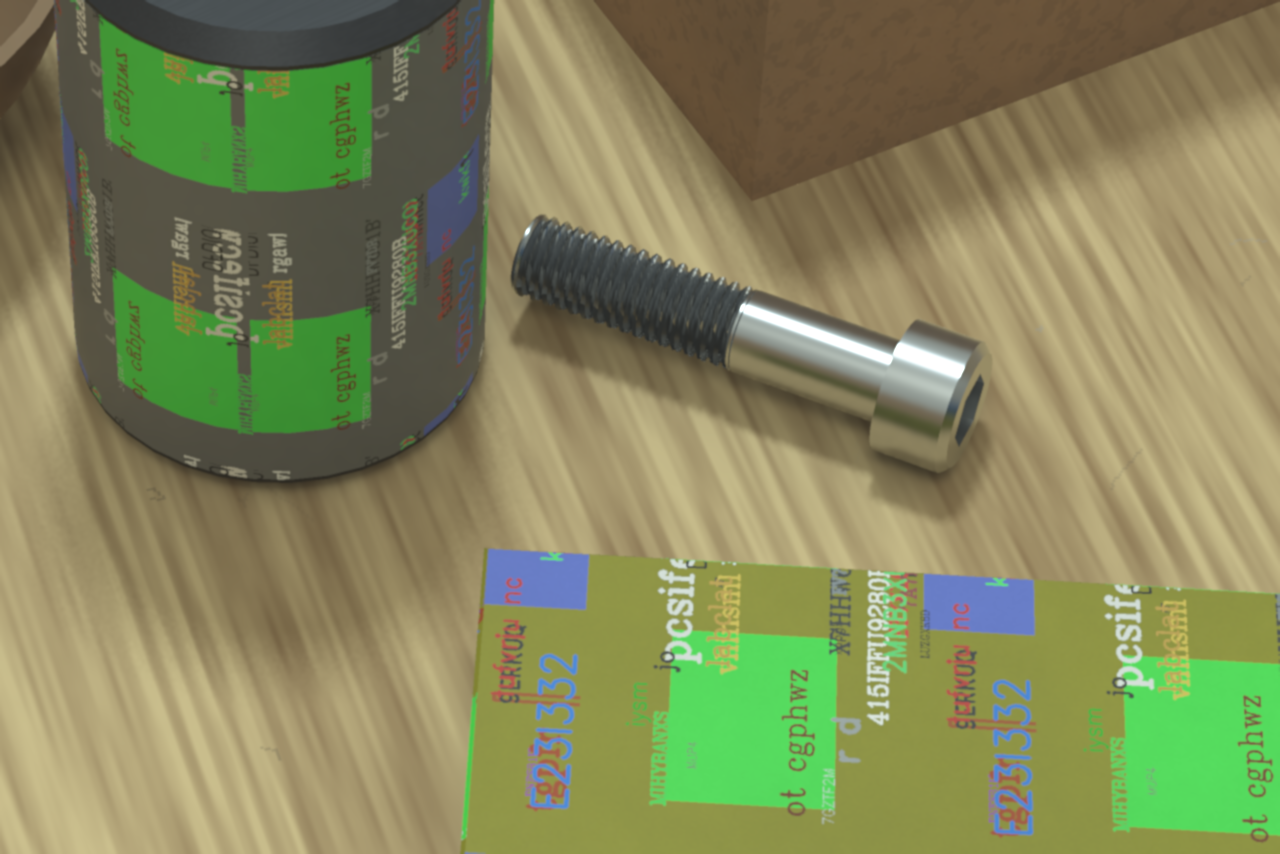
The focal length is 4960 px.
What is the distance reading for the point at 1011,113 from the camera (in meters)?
0.95

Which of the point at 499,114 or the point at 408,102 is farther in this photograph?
the point at 499,114

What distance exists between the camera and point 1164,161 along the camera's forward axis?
3.093 feet

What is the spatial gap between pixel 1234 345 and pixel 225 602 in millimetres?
194

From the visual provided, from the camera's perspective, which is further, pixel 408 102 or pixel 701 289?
pixel 701 289

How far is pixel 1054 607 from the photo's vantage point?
833 millimetres

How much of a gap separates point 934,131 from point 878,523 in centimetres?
10.0

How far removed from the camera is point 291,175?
2.680ft

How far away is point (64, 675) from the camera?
2.784ft

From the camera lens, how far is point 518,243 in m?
0.92

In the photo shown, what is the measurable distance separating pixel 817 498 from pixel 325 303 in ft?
0.33

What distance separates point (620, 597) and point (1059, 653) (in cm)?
7.4

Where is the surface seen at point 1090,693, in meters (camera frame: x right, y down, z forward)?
(0.075, 0.044, 0.821)

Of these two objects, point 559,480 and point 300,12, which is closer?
point 300,12

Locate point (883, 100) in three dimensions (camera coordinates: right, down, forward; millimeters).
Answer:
(46, -61, 930)

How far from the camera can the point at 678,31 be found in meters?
0.93

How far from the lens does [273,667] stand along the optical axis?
852mm
